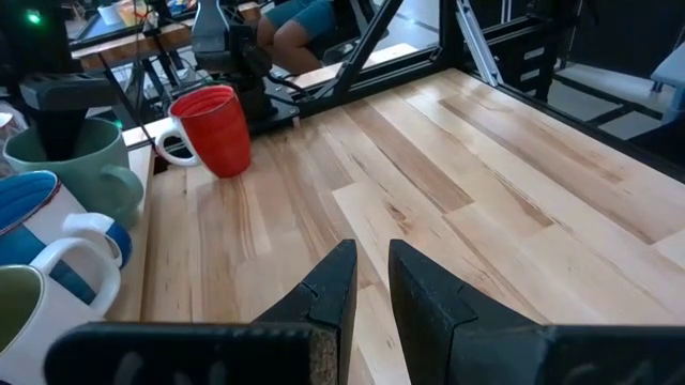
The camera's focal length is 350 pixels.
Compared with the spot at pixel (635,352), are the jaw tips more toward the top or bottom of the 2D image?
top
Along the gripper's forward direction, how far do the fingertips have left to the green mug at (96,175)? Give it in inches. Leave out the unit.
7.8
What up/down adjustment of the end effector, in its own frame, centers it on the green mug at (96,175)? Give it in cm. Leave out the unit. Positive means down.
3.3
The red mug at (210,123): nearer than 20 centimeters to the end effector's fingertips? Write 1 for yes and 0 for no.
0
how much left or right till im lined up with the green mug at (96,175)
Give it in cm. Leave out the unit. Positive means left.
23.3
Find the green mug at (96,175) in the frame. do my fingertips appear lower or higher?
lower
